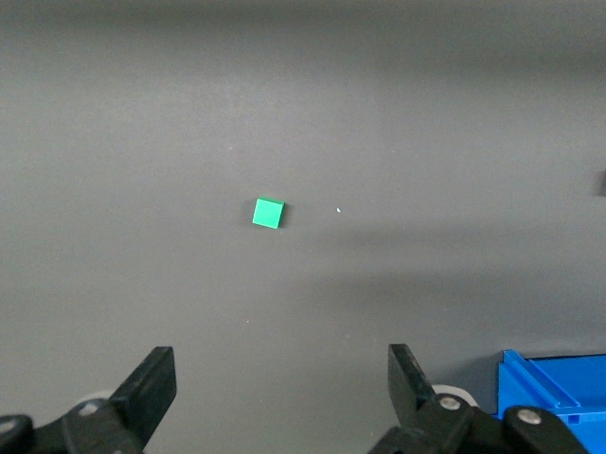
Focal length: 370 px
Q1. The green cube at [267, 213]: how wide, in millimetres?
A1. ~41 millimetres

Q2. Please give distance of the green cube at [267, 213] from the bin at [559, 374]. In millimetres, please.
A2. ~483 millimetres

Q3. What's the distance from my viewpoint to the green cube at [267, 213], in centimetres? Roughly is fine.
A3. ~51 centimetres

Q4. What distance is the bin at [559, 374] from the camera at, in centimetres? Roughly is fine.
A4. ~53 centimetres

